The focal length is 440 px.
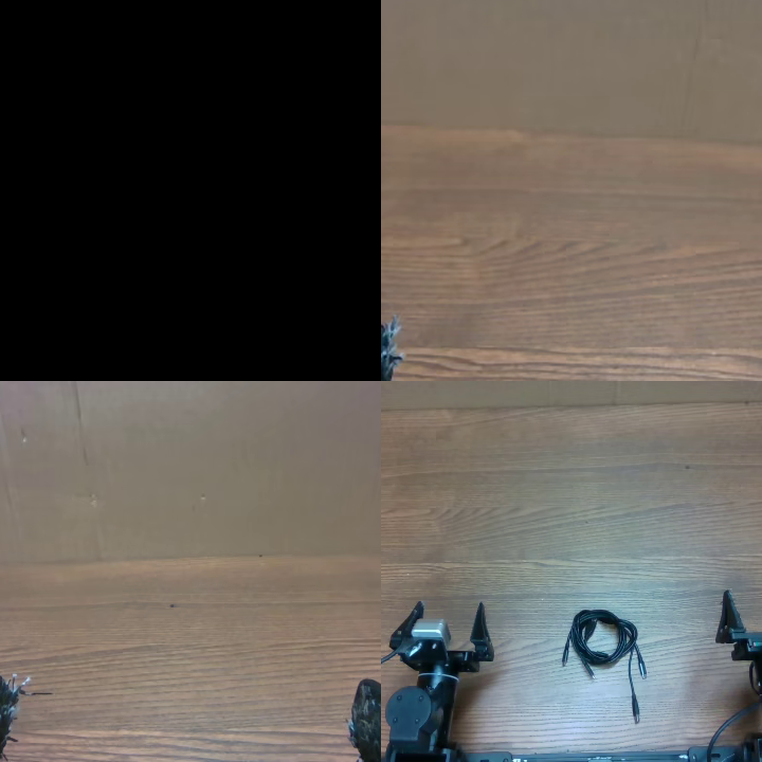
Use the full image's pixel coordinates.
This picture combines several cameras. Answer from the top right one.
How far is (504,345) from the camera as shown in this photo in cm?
29.9

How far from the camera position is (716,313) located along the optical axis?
326 mm

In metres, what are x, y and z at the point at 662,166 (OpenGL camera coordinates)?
(0.114, 0.029, -0.539)

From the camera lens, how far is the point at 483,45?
56.5 centimetres

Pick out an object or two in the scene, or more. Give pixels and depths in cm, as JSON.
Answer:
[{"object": "brown cardboard wall", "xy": [609, 34], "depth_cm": 55.4}]

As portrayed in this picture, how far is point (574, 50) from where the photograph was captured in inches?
22.23

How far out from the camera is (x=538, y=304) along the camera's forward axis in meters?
0.332

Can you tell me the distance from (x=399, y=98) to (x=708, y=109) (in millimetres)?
415

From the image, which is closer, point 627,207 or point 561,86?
point 627,207

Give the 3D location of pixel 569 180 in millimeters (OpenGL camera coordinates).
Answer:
(-1, 11, -499)

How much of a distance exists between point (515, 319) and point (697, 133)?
408 millimetres

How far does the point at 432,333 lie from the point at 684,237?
233 millimetres

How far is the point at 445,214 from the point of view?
43.1cm

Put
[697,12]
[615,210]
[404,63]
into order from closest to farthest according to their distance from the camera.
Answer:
[615,210] < [697,12] < [404,63]

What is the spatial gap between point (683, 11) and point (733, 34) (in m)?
0.073

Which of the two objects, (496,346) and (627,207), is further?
(627,207)

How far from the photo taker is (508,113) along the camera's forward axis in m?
0.607

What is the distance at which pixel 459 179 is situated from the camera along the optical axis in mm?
492
